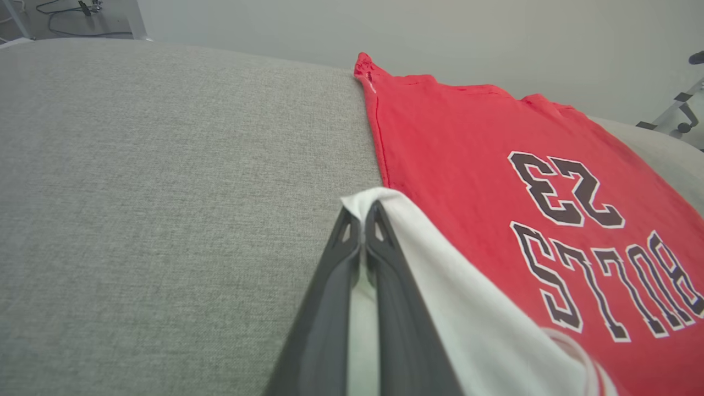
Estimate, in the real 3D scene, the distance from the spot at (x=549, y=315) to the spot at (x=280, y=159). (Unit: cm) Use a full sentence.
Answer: In the real scene, the spot at (x=549, y=315) and the spot at (x=280, y=159) are separated by 19 cm, point to point.
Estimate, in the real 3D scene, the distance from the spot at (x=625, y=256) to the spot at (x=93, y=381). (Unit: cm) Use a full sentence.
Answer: In the real scene, the spot at (x=625, y=256) and the spot at (x=93, y=381) are separated by 32 cm, point to point.
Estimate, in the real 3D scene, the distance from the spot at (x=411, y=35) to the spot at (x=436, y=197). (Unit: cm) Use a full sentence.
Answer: In the real scene, the spot at (x=411, y=35) and the spot at (x=436, y=197) are separated by 43 cm, point to point.
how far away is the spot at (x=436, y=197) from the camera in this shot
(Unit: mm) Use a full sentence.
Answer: The camera is separated from the spot at (x=436, y=197) by 189 mm.
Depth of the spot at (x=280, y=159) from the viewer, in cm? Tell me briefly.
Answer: The depth of the spot at (x=280, y=159) is 19 cm.
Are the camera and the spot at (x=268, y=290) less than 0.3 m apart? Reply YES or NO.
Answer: YES
